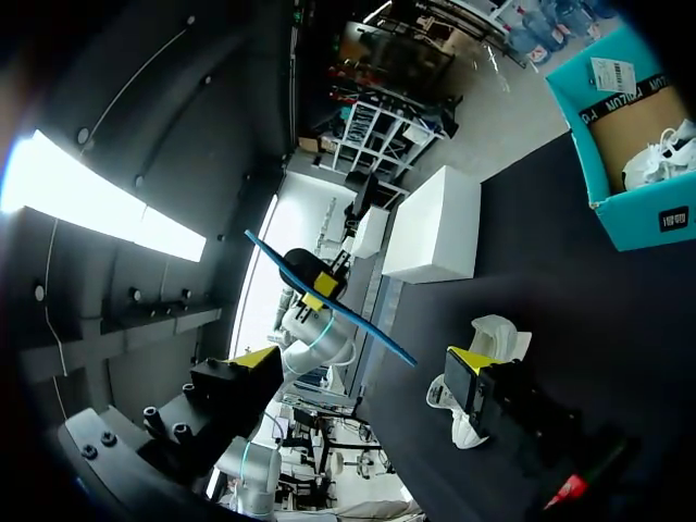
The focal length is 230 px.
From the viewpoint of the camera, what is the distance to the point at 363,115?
2.935m

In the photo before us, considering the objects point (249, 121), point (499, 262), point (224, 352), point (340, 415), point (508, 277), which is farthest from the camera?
point (224, 352)

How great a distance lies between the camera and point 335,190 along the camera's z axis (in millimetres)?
4873

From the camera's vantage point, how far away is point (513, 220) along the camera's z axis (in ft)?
1.508

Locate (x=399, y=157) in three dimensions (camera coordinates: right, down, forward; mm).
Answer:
(707, -2225, 4186)

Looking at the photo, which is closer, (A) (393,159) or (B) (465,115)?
(B) (465,115)

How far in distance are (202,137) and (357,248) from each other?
2.863 metres

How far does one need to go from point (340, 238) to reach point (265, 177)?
2.310 metres

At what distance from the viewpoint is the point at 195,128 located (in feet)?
6.471

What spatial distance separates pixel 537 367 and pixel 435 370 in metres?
0.342

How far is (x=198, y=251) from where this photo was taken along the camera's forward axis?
201.6cm

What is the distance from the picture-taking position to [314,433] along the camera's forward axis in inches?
71.41

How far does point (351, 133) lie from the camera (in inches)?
134.93

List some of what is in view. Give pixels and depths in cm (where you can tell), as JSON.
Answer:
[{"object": "shoe", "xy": [496, 333], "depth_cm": 33.3}, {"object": "insole", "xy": [372, 330]}, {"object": "shoebox", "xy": [653, 223]}]

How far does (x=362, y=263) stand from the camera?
2.009 m

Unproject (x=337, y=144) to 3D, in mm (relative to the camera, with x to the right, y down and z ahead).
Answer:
(-527, -2427, 4004)

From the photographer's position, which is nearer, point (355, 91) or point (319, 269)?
point (319, 269)

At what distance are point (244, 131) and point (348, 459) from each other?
585.9 centimetres
